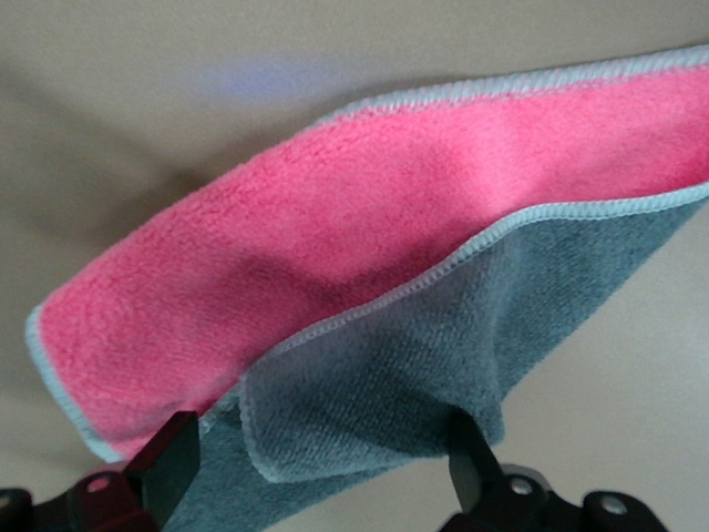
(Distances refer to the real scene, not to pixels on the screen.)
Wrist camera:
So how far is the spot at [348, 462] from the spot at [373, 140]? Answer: ~0.102 m
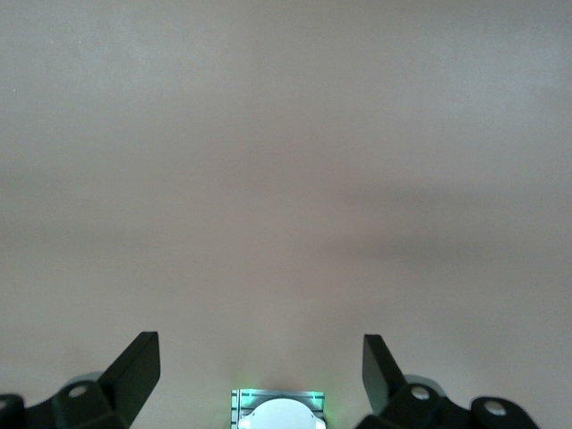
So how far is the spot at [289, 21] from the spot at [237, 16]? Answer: ~0.078 m
